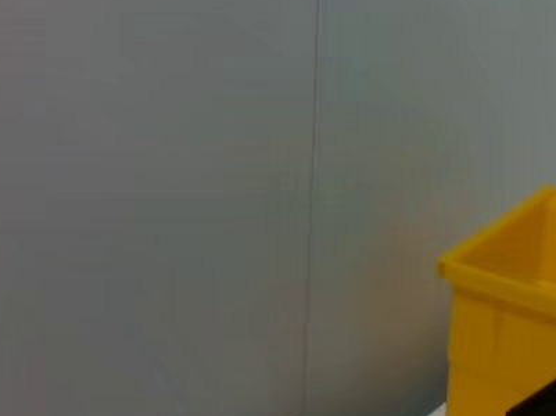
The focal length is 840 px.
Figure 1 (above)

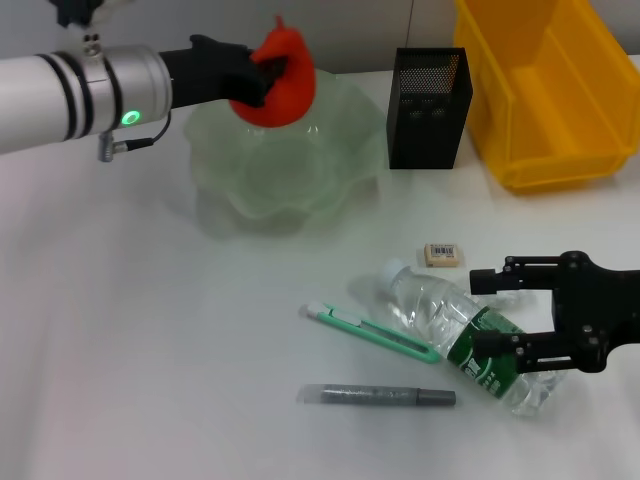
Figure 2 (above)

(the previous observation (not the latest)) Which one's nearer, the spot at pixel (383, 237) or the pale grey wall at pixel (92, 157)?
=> The pale grey wall at pixel (92, 157).
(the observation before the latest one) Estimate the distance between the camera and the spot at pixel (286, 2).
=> 0.371 meters.
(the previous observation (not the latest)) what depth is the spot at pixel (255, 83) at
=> 0.373 meters.
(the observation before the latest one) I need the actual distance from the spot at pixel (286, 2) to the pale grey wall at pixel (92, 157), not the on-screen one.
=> 0.112 meters.
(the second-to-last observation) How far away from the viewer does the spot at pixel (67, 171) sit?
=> 0.321 meters.
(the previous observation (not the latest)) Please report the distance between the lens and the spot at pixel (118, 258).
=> 0.351 meters.
